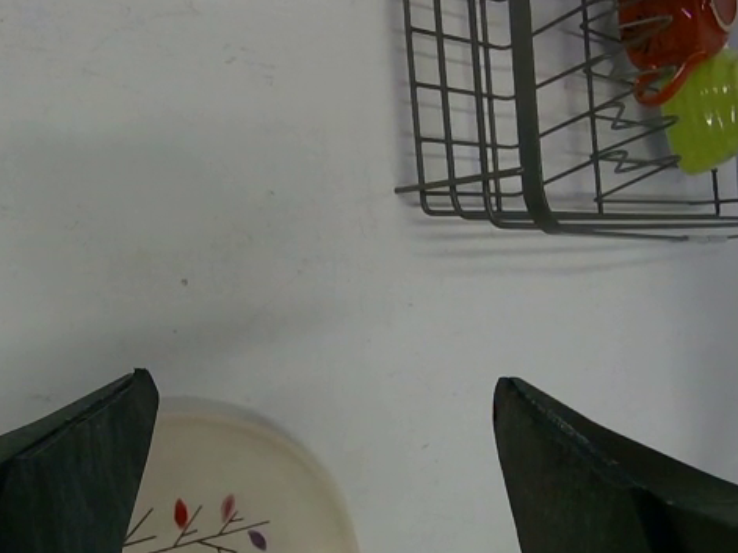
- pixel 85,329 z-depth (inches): 9.8
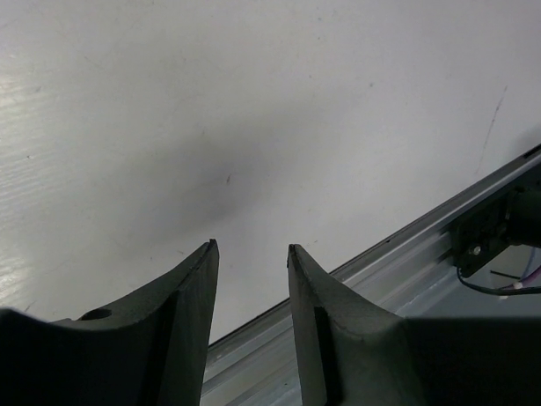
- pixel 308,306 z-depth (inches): 3.4
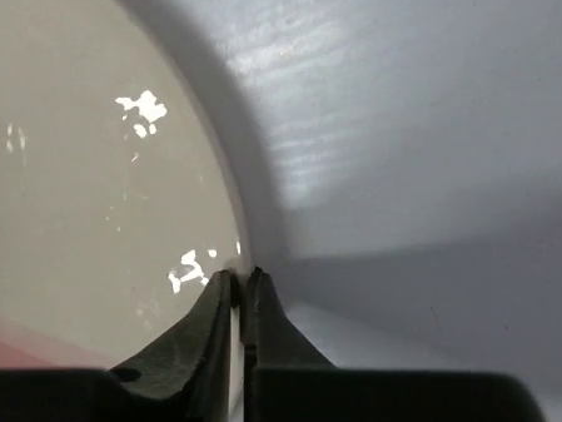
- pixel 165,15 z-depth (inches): 5.3
